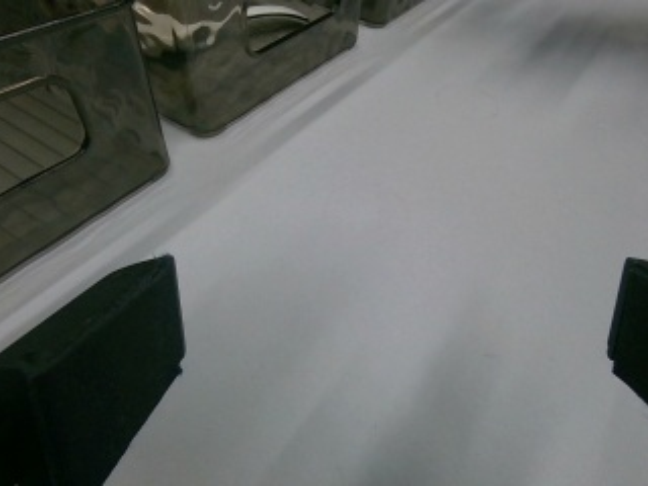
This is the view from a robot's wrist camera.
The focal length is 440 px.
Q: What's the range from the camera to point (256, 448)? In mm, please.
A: 135 mm
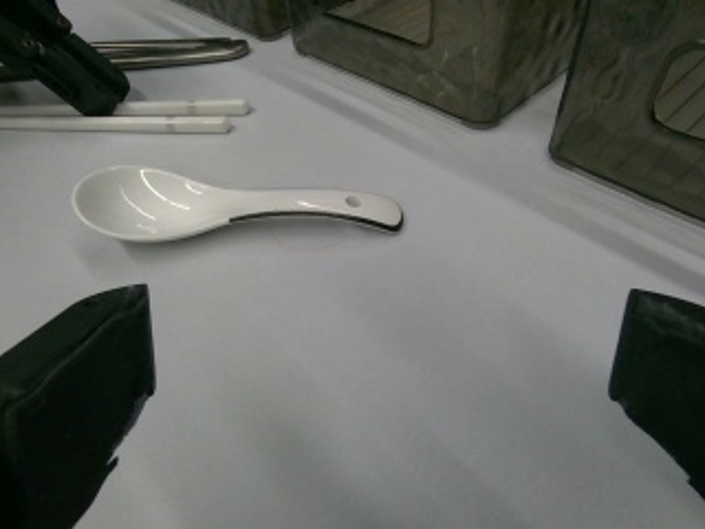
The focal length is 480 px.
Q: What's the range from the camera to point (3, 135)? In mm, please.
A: 275 mm
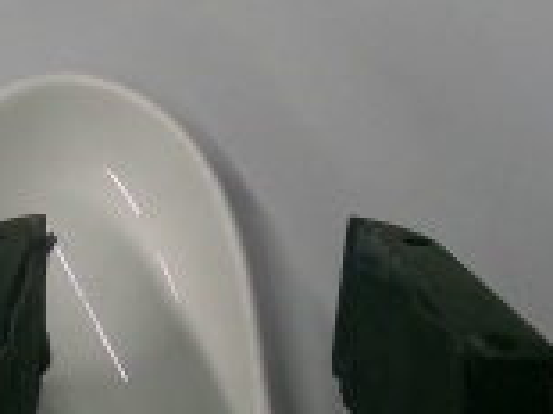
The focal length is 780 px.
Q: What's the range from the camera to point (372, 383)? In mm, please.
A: 91 mm
